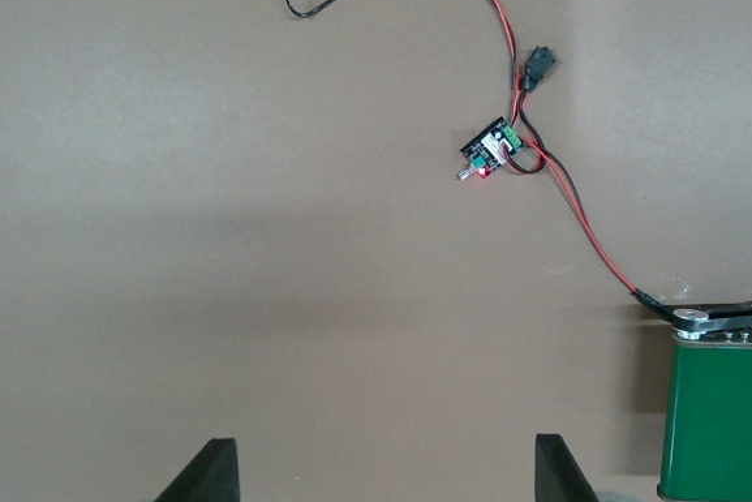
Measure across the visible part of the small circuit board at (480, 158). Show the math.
True size ≈ 6.5 cm
Endpoints: (458, 177), (513, 131)
Size in pixels = sqrt((513 - 458)^2 + (177 - 131)^2) = 72 px
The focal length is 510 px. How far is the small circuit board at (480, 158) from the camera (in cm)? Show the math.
Distance from the camera = focal length * true size / size in pixels = 510 * 6.5 / 72 = 46.0 cm
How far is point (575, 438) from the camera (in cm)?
53.1
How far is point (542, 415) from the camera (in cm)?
52.7
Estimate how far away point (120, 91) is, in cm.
48.2
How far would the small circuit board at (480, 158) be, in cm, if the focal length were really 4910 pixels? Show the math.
Distance from the camera = focal length * true size / size in pixels = 4910 * 6.5 / 72 = 443.3 cm
